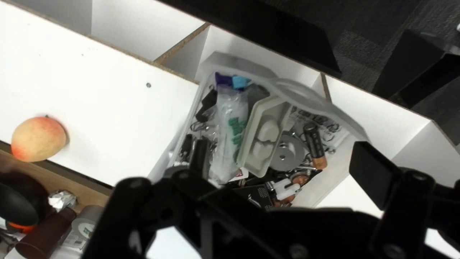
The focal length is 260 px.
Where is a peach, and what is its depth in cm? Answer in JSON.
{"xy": [38, 139], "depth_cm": 43.1}
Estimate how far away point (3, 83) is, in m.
0.46
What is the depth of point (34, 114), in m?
0.48
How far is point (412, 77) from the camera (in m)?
0.85
